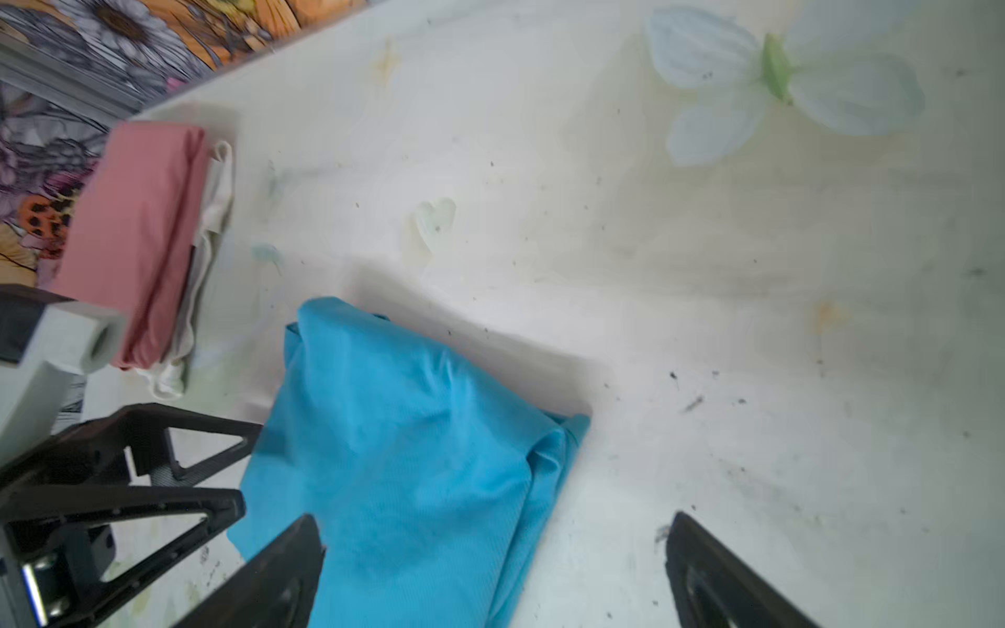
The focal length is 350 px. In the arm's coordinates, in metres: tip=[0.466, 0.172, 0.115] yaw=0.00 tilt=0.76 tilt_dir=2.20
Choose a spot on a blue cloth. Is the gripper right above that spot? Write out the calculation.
Blue cloth: pixel (424, 463)
Going straight down, the gripper lands at: (578, 463)
Offset right in the picture ~ -0.077 m
Offset up in the picture ~ -0.004 m
Picture right, in the arm's axes = (cos(yaw), sin(yaw)) = (cos(0.00), sin(0.00)) = (1.000, 0.000)
Picture up, in the arm's axes = (-sin(yaw), cos(yaw)) = (0.000, 1.000)
Move = offset right * picture right + offset up * picture up = -0.077 * (1.000, 0.000) + (-0.004) * (0.000, 1.000) = (-0.077, -0.004) m
Target = tip + move = (0.466, 0.172) + (-0.077, -0.004) = (0.389, 0.168) m
Distance to move = sqrt((-0.077)**2 + (-0.004)**2) = 0.077 m
Lined up (within 0.02 m)? 0.077 >= 0.02, so no
